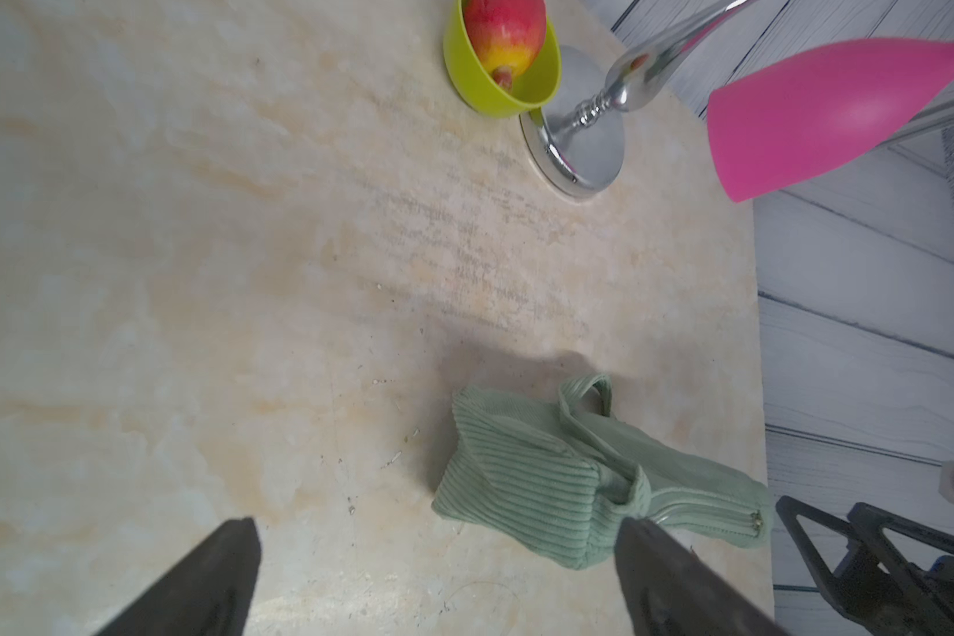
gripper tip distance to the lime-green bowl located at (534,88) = 36.5 cm
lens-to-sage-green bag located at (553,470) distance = 20.6 cm
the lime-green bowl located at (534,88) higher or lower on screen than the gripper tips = higher
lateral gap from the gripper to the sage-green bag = 6.9 cm to the right
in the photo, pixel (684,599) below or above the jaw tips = below
